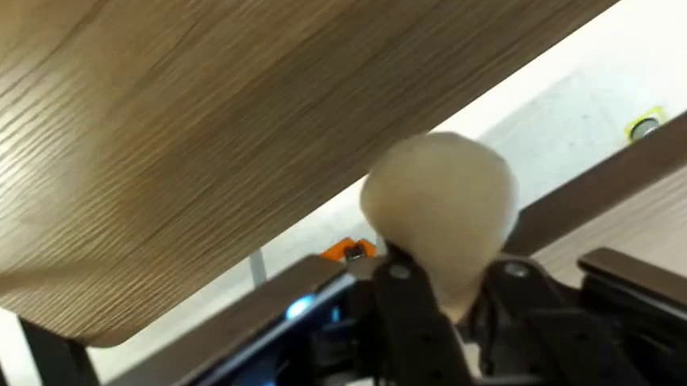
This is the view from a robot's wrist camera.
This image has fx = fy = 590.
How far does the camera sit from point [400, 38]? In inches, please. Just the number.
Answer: 10.1
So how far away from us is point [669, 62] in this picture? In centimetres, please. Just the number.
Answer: 114.7
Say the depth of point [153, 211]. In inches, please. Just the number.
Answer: 11.6
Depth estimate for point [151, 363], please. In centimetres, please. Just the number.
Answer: 9.7
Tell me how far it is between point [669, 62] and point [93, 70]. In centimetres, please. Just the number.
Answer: 118.3
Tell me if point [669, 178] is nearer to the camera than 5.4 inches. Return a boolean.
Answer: False
